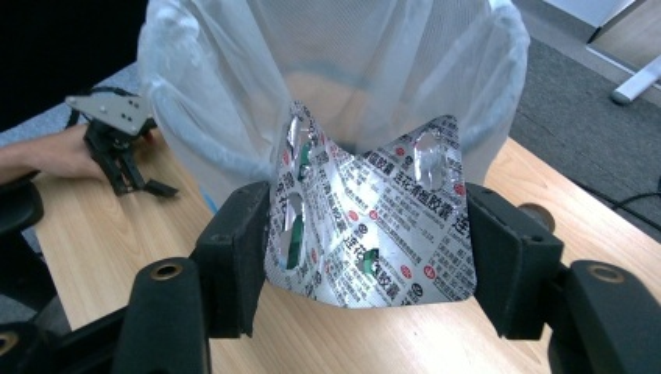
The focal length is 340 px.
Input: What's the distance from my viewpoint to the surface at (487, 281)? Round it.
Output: That's 8 cm.
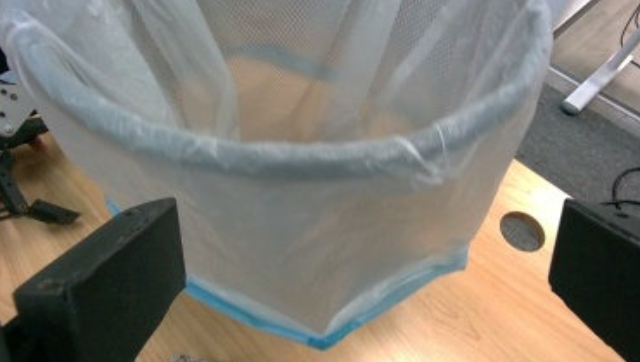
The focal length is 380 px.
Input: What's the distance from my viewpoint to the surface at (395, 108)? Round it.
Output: That's 31 cm.
